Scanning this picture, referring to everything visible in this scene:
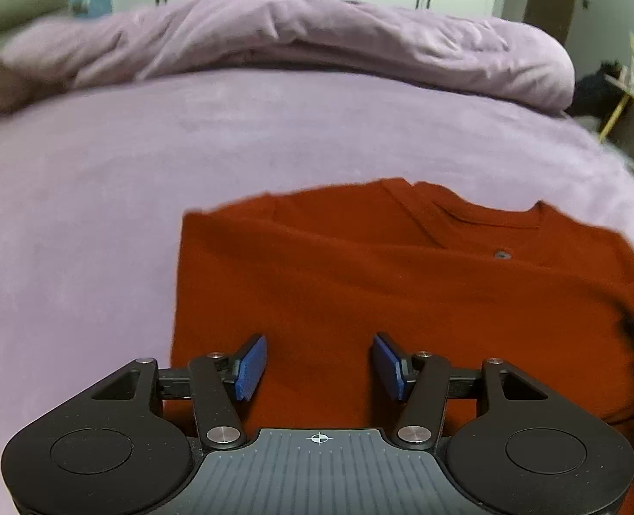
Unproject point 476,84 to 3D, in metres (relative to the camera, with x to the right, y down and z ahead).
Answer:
(0.341, -0.371, 0.557)

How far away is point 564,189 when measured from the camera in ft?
1.058

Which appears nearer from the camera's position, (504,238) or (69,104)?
(504,238)

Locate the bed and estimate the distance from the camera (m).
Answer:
(100,193), 0.265 m

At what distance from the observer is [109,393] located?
0.237ft

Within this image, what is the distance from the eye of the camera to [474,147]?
368 mm

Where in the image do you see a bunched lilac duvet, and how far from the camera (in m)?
(274, 37), 0.531 m

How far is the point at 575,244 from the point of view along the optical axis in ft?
0.782

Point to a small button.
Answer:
(502, 255)

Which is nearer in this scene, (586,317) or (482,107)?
(586,317)

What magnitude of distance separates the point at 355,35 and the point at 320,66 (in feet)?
0.344

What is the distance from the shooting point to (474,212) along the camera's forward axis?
255mm

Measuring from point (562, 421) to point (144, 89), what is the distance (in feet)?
2.311

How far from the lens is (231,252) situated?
0.198m

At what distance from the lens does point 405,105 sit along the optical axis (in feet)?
1.484

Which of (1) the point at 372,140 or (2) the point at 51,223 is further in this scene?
(1) the point at 372,140

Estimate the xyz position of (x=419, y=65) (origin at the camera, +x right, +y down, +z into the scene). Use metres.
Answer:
(0.206, -0.383, 0.540)

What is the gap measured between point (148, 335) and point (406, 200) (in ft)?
0.678

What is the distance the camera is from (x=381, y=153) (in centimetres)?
32.9
